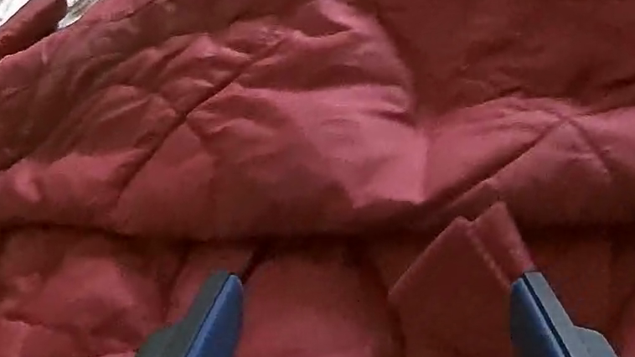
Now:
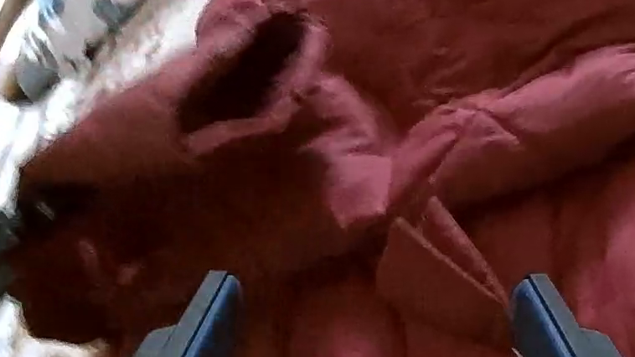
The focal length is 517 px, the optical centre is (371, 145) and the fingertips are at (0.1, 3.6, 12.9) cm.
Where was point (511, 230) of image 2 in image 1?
[566, 263]
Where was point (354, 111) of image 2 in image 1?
[391, 68]
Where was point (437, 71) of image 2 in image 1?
[502, 55]
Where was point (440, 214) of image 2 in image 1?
[504, 226]
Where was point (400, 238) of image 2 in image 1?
[452, 245]
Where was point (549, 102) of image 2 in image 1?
out of view
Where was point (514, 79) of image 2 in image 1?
[599, 98]
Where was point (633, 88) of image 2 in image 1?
out of view
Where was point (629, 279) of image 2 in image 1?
out of view
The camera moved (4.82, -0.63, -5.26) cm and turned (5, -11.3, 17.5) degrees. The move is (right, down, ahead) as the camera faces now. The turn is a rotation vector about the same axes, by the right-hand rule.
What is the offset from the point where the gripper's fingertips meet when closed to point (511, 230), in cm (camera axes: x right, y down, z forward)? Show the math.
In image 1: (566, 263)
Lens distortion: significant, but it mostly cancels in the depth
Corrected for the turn = (566, 263) rotated by (-5, 11.3, -17.5) degrees = (737, 237)
Shift in x = 737 - 511 = 226 px
Pixels from centre = 737 - 371 = 366 px
Depth = (focal length · move right - pixels from centre · move ahead) / shift = (517 · 4.82 - 366 · (-5.26)) / 226 = (2491.94 - (-1925.16)) / 226 = 4417.1 / 226 = 19.5 cm
Right of the camera ≈ 5.5 cm
Down from the camera ≈ 3.3 cm
From the fingertips = (right, down, depth) - fingertips = (5.5, 3.3, 19.5) - (0.1, 3.6, 12.9) = (5.4, -0.3, 6.6) cm
Is that point where the fingertips would close? no
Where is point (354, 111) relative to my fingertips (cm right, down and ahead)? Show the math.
In image 1: (391, 68)
Lens distortion: small
Corrected for the turn = (391, 68) rotated by (-5, 11.3, -17.5) degrees = (475, 94)
Shift in x = 475 - 354 = 121 px
Pixels from centre = 475 - 371 = 104 px
Depth = (focal length · move right - pixels from centre · move ahead) / shift = (517 · 4.82 - 104 · (-5.26)) / 121 = (2491.94 - (-547.04)) / 121 = 3038.98 / 121 = 25.1 cm
Right of the camera = (x - centre x) · depth / focal length = (354 - 371) · 25.1 / 517 = -0.8 cm
Down from the camera = (y - centre y) · depth / focal length = (111 - 145) · 25.1 / 517 = -1.7 cm
From the fingertips = (right, down, depth) - fingertips = (-0.8, -1.7, 25.1) - (0.1, 3.6, 12.9) = (-0.9, -5.3, 12.2) cm
Is that point where the fingertips would close? no
